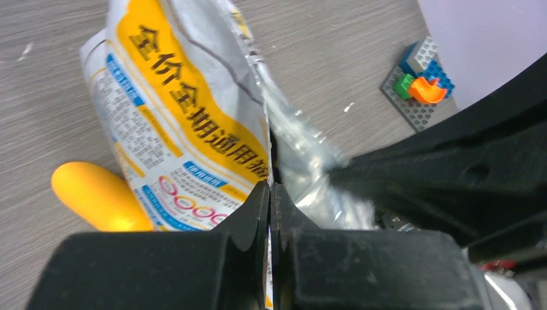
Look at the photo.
* **farther from camera (the small brick plate @ (419, 112) vs pixel (313, 110)):** small brick plate @ (419, 112)
* **pixel (437, 95)–the small brick plate @ (419, 112) distance (cm):** 4.4
* **camera-to-pixel (83, 145) distance (cm):** 32.3
* **pixel (224, 39) depth (cm):** 13.1
